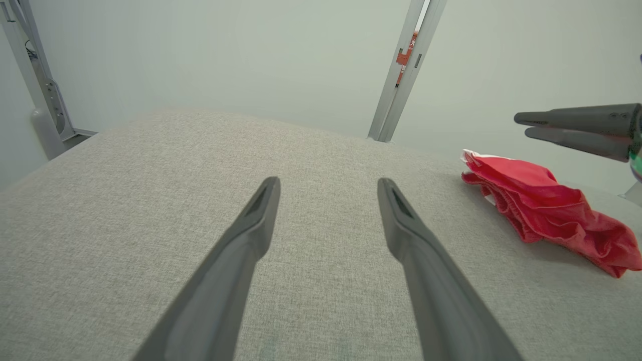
Prompt: Depth comparison between the point at (352, 167) and the point at (136, 71): which is farther?
Response: the point at (136, 71)

Prompt: Find the depth of the garment at (541, 200). Give it in centimeters.
Response: approx. 25.6 centimeters

Prompt: I want the one farther from the camera, the point at (353, 283) or the point at (153, 78).
Response: the point at (153, 78)

Prompt: Is the point at (551, 210) less than 60 centimeters away from where the picture was taken? Yes or no?
Response: yes

